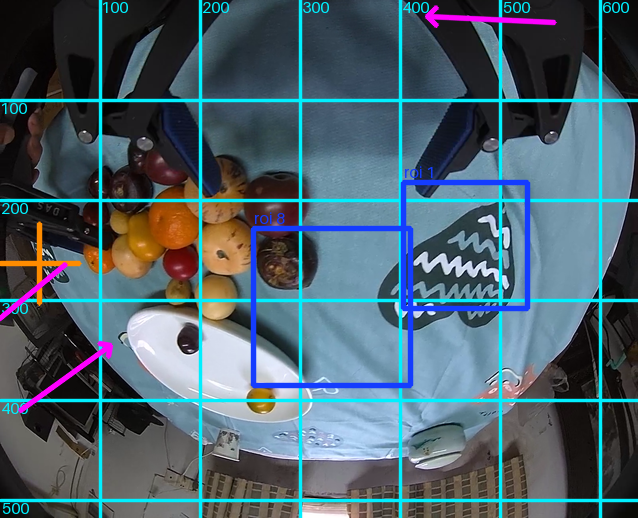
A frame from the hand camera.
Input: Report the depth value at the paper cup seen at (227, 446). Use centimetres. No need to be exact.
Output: 45 cm.
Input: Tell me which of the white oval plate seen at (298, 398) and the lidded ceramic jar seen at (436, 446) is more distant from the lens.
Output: It's the lidded ceramic jar.
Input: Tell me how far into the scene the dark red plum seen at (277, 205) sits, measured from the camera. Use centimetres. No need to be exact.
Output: It's roughly 13 cm from the lens.
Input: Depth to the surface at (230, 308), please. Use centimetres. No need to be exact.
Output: Roughly 20 cm from the viewpoint.
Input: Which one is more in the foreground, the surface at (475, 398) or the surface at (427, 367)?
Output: I'd say the surface at (427, 367).
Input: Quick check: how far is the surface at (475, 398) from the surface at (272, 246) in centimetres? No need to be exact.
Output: My estimate is 41 cm.
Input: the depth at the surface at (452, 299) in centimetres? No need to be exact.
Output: The depth is 20 cm.
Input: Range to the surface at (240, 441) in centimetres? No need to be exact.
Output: Close to 53 cm.
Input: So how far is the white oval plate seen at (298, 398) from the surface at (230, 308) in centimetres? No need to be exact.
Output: Roughly 16 cm.
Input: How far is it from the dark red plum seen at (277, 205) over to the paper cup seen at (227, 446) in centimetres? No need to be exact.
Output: About 61 cm, straight-line.
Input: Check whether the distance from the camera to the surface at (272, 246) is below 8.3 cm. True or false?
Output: False.
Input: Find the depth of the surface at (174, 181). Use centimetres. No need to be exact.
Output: 13 cm from the camera.
